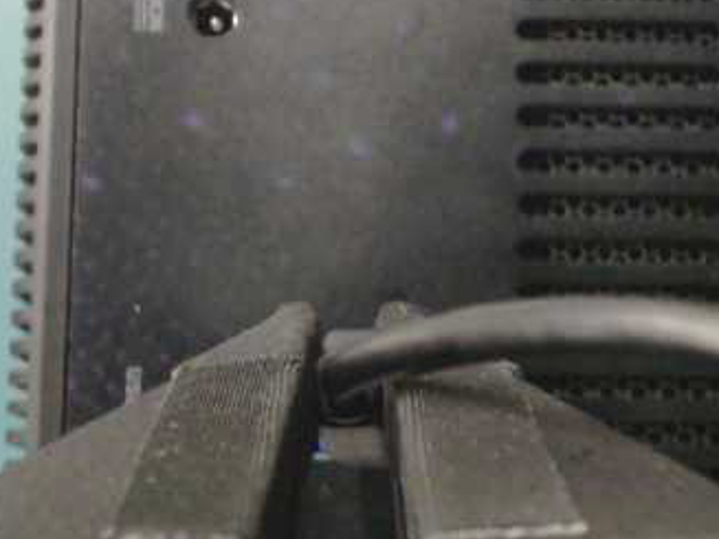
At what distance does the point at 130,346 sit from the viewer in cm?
19.5

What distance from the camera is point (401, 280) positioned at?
0.197 meters

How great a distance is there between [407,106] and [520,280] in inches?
1.14

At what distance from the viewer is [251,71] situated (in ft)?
0.661

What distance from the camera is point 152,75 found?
0.201 m

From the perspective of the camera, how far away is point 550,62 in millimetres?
203

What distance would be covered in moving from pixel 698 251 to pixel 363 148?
49 mm

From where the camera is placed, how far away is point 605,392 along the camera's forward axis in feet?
0.651

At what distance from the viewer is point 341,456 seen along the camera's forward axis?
195 millimetres

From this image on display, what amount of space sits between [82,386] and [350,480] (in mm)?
39

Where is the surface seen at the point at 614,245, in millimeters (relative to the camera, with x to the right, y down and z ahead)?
(36, -3, 201)

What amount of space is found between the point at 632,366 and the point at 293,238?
50mm

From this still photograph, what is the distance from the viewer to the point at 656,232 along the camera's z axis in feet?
0.655

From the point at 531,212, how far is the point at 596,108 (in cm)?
1.7

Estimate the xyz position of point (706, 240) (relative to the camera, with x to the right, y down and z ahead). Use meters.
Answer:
(0.049, -0.004, 0.200)

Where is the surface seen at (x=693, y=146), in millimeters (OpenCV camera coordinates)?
(47, -17, 201)

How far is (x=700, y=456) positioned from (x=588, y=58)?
2.28 inches

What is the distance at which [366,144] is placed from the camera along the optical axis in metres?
0.200
